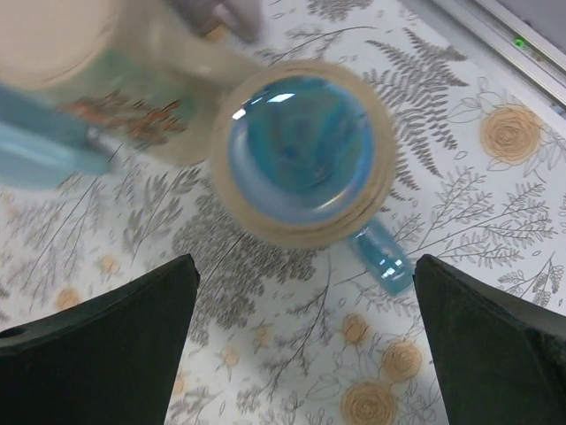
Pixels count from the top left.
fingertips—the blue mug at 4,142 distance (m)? ~0.201 m
